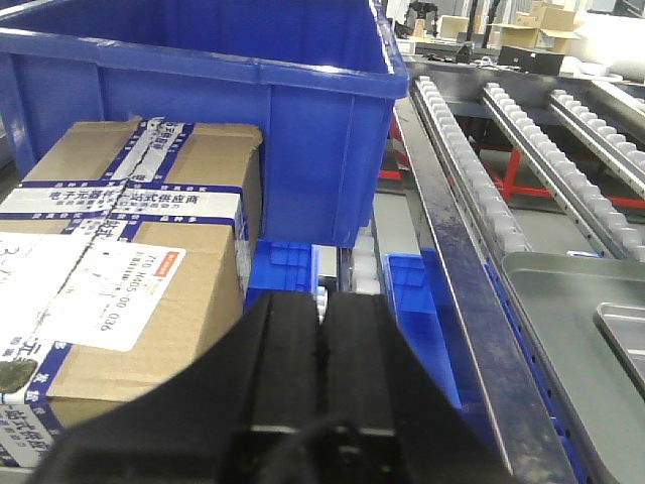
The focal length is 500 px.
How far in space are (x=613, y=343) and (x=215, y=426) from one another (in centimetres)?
43.4

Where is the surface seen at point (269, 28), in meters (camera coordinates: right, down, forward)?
(-0.066, -0.303, 0.791)

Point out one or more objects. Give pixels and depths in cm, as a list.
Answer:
- taped cardboard box (122, 262): 27.8 cm
- blue box (203, 100): 38.9 cm

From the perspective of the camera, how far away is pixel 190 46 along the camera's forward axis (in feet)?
2.561

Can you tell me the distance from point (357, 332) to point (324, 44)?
29.72 inches

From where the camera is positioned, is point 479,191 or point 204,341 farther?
point 479,191

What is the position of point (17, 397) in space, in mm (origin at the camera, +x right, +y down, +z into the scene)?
(-126, 76, 215)

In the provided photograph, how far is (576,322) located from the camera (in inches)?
16.57

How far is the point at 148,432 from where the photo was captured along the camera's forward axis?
0.063m

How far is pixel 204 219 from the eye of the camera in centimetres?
31.5

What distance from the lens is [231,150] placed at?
0.362 meters

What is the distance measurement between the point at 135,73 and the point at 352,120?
6.75 inches

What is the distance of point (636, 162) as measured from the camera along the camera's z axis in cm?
79.5

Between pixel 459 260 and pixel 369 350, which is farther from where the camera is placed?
pixel 459 260

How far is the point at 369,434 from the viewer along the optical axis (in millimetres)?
71

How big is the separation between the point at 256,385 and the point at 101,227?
0.251 m

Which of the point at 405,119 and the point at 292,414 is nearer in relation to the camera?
the point at 292,414

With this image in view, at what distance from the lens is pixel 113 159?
355 millimetres
